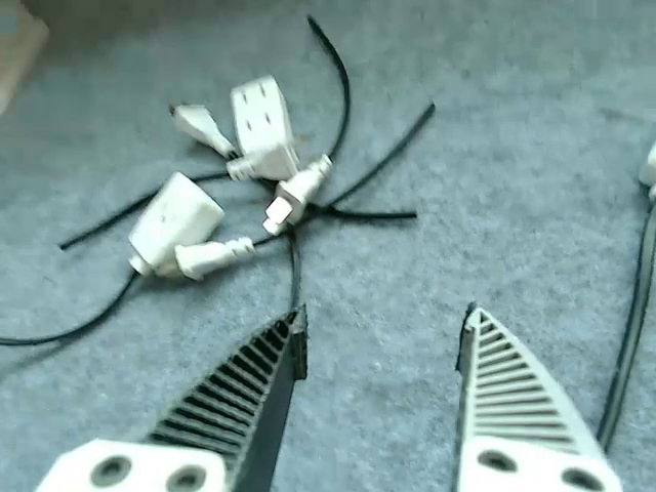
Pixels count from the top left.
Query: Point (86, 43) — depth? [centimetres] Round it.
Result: 35 cm or so.
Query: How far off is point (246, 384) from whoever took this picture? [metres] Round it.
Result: 0.10 m from the camera.
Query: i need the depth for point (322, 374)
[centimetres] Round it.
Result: Around 20 cm.
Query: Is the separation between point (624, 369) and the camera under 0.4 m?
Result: Yes
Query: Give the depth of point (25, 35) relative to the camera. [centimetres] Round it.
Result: It's roughly 37 cm from the lens.
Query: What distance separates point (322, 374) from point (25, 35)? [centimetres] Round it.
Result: About 37 cm.
